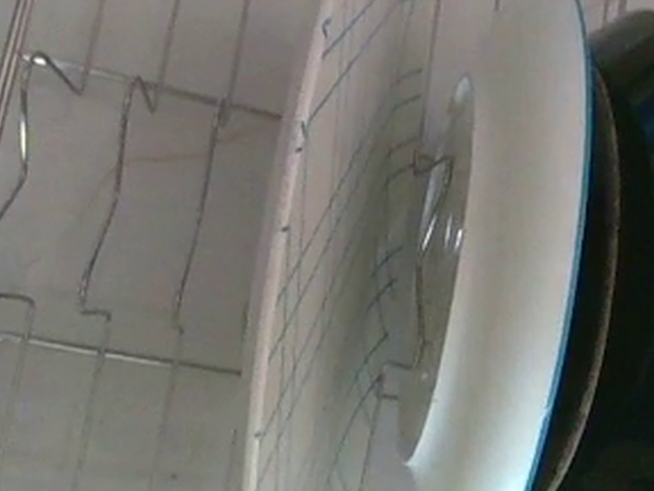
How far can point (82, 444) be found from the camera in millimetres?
367

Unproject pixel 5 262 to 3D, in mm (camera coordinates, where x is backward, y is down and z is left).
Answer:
(-356, 7, 129)

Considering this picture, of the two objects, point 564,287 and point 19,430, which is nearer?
point 564,287

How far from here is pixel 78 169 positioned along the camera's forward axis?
0.365m

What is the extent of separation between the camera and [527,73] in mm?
241

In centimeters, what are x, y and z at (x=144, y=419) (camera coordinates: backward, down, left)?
(-37.5, 7.1, 7.6)

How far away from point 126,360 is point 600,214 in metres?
0.207

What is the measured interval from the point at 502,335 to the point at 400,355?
16.0 cm

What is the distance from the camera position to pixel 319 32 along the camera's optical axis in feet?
0.531

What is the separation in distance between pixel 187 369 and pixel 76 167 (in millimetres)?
96

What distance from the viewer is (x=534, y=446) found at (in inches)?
8.64

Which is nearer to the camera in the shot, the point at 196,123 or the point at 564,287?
the point at 564,287

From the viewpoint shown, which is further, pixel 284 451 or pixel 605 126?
pixel 605 126

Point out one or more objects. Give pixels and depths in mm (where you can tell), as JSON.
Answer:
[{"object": "smaller white plate", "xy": [512, 280], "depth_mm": 224}, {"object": "large grid-lined white plate", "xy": [328, 369]}]

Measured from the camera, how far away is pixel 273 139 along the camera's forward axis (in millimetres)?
391

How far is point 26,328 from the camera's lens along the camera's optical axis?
0.354 m

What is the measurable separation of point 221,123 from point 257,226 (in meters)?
0.047

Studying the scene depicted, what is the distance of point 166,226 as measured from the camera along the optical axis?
378mm
